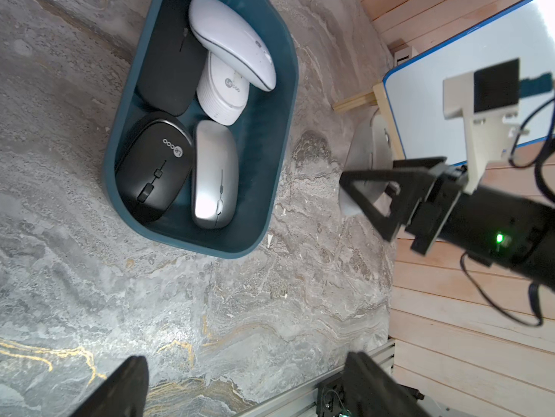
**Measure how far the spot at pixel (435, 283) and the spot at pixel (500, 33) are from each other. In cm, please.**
roughly 57.1 centimetres

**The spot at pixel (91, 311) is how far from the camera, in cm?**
roughly 19.9 centimetres

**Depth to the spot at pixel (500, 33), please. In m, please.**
roughly 0.382 metres

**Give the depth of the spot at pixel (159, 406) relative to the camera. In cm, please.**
roughly 24.5 centimetres

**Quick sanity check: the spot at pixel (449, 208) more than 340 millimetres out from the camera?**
no

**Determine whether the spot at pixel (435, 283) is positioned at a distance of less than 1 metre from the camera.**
yes

